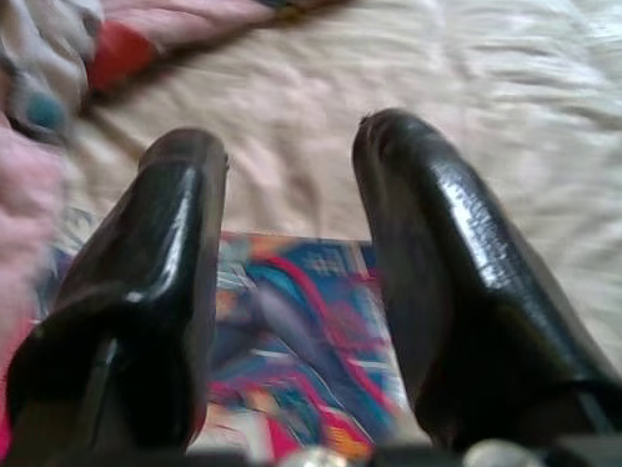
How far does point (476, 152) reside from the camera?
15.47 inches

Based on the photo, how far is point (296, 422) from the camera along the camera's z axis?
251 millimetres

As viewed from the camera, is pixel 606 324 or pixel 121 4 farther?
pixel 121 4

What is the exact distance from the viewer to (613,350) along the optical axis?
29.9cm

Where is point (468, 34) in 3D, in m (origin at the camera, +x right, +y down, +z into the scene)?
(0.155, -0.197, 0.497)

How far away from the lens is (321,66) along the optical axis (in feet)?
1.482

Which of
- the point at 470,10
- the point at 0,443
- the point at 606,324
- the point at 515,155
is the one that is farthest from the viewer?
the point at 470,10

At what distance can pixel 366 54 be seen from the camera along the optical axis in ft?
1.527

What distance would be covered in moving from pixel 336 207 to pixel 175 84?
0.618 ft

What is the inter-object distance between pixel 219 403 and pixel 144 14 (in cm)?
32.8

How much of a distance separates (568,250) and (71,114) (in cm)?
36.7

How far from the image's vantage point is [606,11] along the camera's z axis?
533mm

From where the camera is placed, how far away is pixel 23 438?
0.204ft

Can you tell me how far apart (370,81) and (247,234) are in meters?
0.202

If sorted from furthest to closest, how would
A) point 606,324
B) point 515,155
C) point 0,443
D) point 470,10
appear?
1. point 470,10
2. point 515,155
3. point 606,324
4. point 0,443

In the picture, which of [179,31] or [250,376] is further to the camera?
[179,31]

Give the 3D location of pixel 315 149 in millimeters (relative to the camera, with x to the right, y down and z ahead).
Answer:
(2, -65, 386)

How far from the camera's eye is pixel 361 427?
25.1 centimetres

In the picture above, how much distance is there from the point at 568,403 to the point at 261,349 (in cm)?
21.8

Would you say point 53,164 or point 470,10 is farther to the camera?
point 470,10

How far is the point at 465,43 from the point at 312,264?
12.26 inches

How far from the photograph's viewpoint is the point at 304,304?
288 mm

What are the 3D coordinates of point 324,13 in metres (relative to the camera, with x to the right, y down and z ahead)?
(0.013, -0.226, 0.506)
